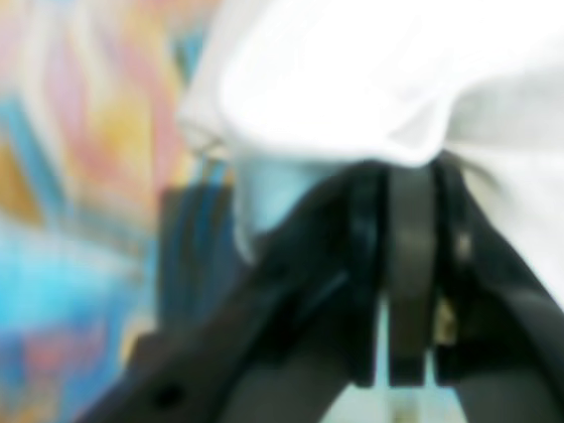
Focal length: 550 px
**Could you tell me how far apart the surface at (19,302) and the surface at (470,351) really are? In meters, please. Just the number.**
0.088

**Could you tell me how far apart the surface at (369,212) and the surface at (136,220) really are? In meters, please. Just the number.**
0.052

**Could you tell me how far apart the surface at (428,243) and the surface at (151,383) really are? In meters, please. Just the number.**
0.047

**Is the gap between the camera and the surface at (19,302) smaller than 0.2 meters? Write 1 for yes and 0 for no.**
1

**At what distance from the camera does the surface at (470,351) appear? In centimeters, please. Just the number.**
8.5

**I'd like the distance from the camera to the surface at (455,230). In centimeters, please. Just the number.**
8.8

